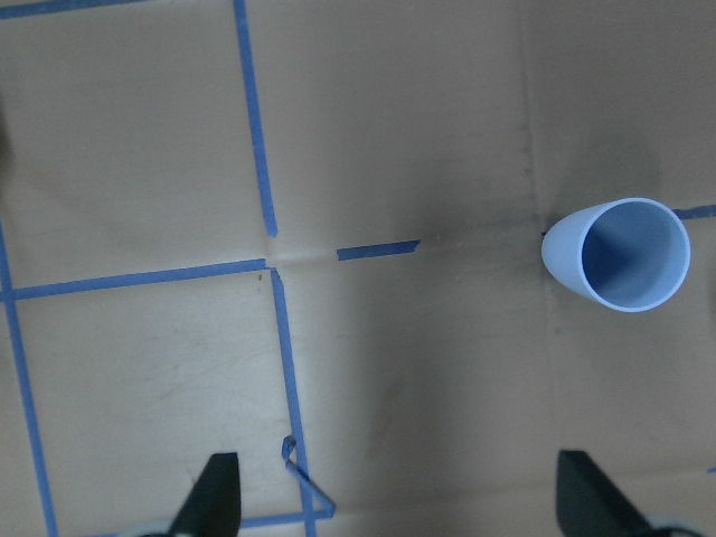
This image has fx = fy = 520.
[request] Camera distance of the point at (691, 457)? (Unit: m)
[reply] Roughly 0.478 m.
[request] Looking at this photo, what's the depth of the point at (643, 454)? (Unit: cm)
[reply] Roughly 47.7 cm.
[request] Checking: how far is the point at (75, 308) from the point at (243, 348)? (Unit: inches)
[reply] Roughly 6.0 in.
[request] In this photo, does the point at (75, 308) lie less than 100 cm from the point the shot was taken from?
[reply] Yes.
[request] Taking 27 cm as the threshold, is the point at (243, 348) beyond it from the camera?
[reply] Yes.
